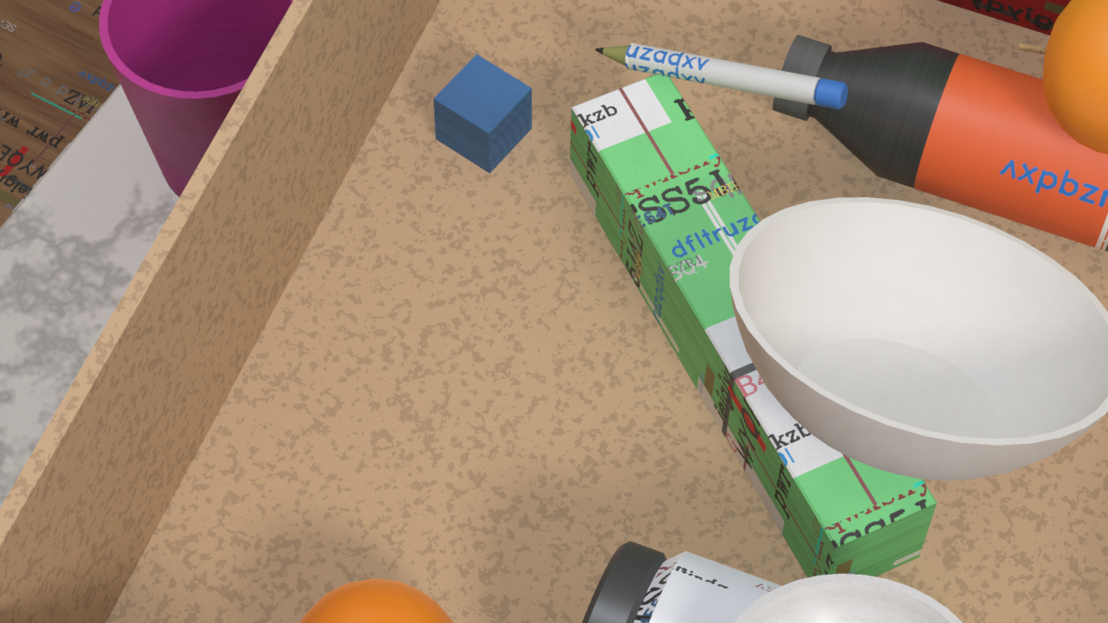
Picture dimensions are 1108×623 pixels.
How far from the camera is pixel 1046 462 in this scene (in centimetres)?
85.3

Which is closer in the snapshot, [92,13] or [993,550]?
[993,550]

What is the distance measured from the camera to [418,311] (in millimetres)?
882

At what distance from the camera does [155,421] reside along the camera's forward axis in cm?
79.8

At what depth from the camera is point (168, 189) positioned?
91.3cm

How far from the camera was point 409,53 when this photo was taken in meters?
0.94

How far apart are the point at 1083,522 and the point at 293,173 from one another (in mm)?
304

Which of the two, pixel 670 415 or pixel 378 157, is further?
pixel 378 157

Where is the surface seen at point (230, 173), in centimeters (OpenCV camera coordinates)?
(-10.6, -4.5, 78.7)

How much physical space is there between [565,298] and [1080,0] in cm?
21.3

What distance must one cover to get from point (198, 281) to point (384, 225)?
0.406 ft

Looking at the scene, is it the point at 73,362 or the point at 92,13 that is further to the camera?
the point at 92,13

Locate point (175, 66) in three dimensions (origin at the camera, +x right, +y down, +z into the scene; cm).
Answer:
(-14.2, -9.2, 90.2)

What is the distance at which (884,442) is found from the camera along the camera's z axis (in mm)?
734

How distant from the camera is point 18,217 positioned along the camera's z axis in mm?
905

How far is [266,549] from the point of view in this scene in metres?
0.83

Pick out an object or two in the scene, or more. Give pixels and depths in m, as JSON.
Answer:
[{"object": "box", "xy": [686, 291], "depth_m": 0.837}, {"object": "pen", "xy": [730, 74], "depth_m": 0.866}]

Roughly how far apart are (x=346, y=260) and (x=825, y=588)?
0.25 m
